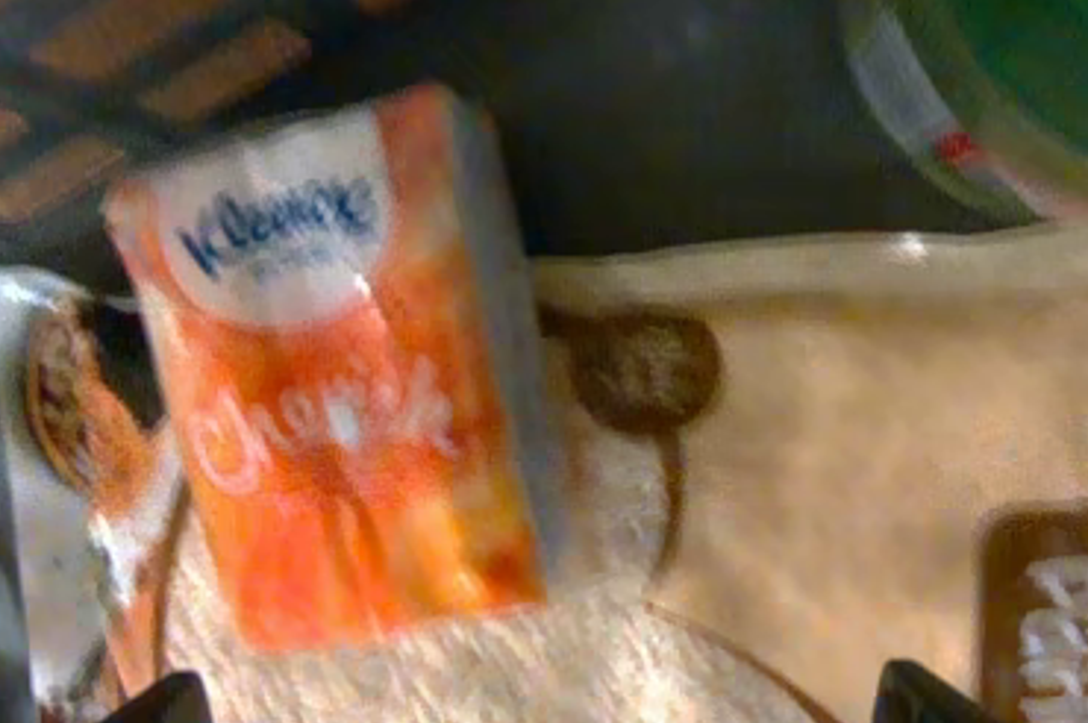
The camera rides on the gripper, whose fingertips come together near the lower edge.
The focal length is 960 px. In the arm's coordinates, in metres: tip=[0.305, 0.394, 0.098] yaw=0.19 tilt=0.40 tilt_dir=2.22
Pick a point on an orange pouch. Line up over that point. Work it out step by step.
Orange pouch: pixel (316, 236)
Where the gripper would land: (616, 550)
Error right in the picture ≈ -0.038 m
Error up in the picture ≈ 0.049 m
Picture right, in the arm's axes = (cos(yaw), sin(yaw)) = (cos(0.19), sin(0.19)) = (0.982, 0.189)
Picture up, in the arm's axes = (-sin(yaw), cos(yaw)) = (-0.189, 0.982)
Move = error right * picture right + error up * picture up = -0.038 * (0.982, 0.189) + 0.049 * (-0.189, 0.982) = (-0.047, 0.041) m
New position = tip + move = (0.305, 0.394) + (-0.047, 0.041) = (0.258, 0.435) m
Length of the move = sqrt((-0.047)^2 + 0.041^2) = 0.062 m
Lined up already (within 0.02 m)? 0.062 >= 0.02, so no
